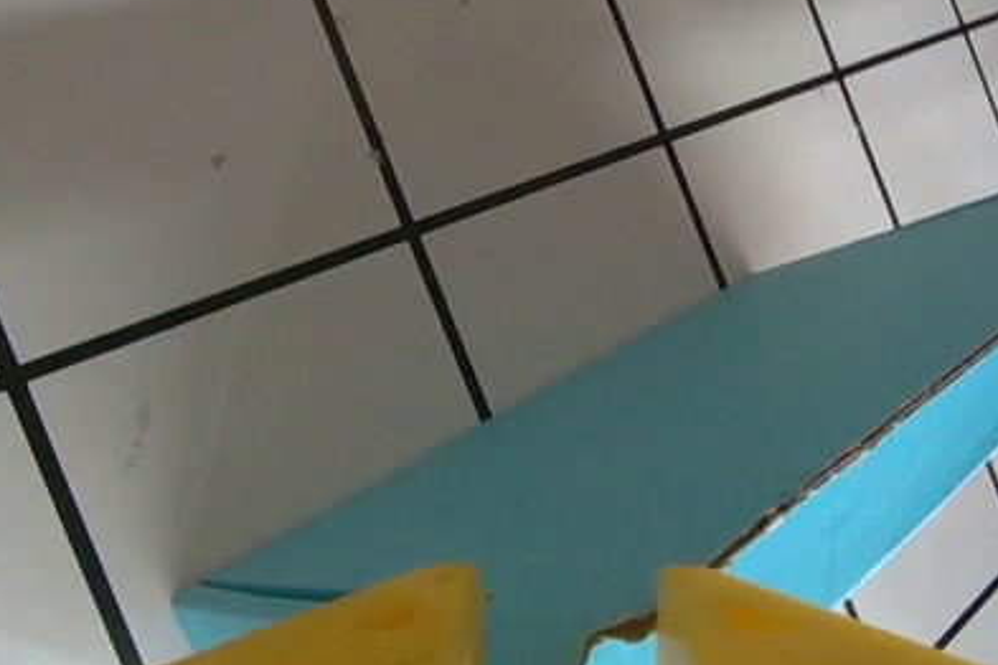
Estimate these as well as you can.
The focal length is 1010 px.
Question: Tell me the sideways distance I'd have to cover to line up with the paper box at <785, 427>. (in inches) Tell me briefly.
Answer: Estimate: 1.3 in to the right.

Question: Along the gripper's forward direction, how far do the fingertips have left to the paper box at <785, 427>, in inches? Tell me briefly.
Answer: Still 2.2 in.

